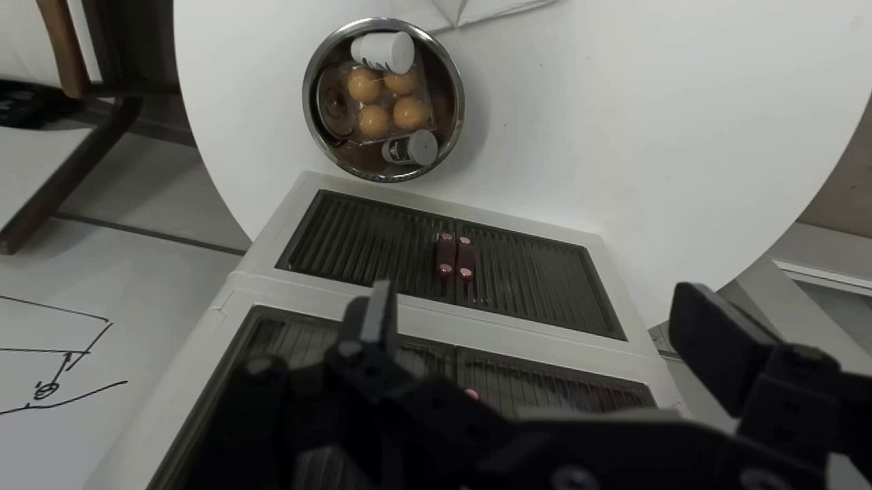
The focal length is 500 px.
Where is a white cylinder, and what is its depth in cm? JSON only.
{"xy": [383, 50], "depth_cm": 56.3}
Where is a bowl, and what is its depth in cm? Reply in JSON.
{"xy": [358, 158], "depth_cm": 66.3}
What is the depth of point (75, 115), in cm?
109.1
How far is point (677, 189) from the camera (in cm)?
72.1
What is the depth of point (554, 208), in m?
0.75
